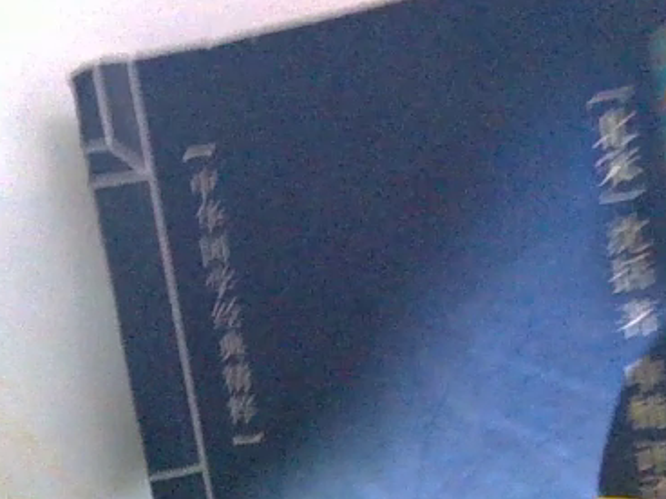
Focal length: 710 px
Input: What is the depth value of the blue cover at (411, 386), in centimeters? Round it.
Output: 10 centimeters
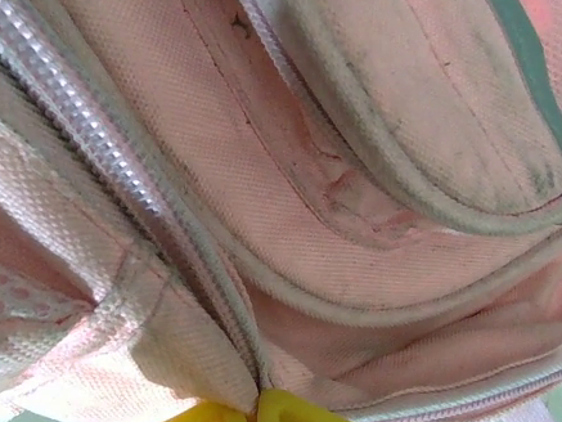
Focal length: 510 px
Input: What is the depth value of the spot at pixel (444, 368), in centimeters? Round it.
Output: 12 centimeters
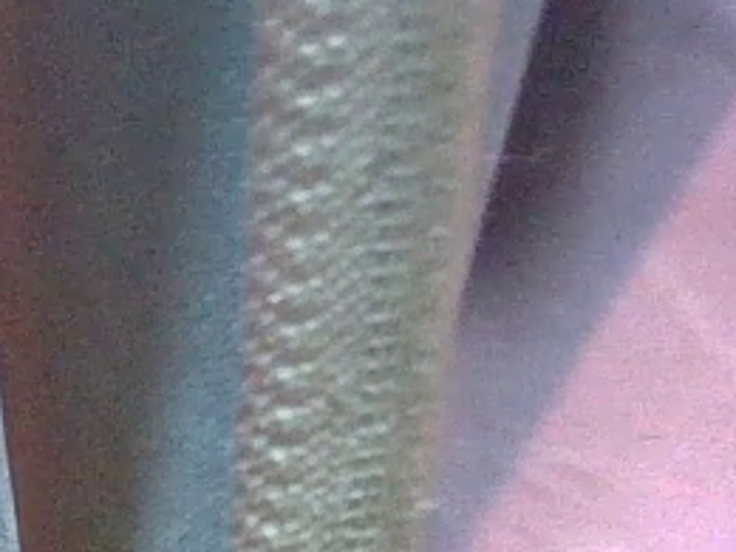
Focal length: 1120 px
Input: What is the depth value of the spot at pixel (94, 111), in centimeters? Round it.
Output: 7 centimeters
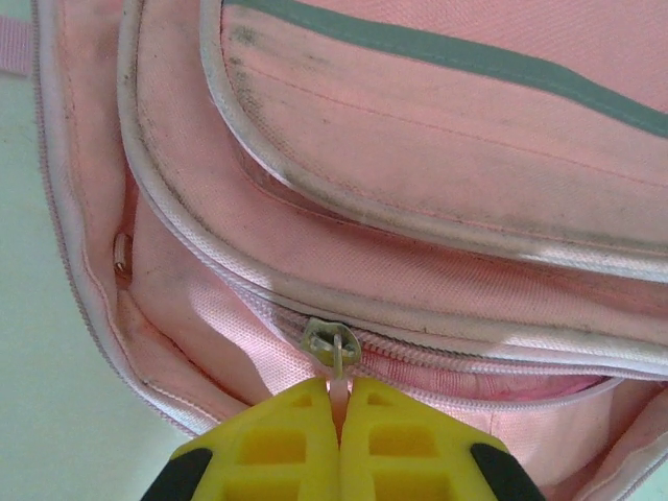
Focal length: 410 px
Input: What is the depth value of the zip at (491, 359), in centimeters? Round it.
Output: 10 centimeters
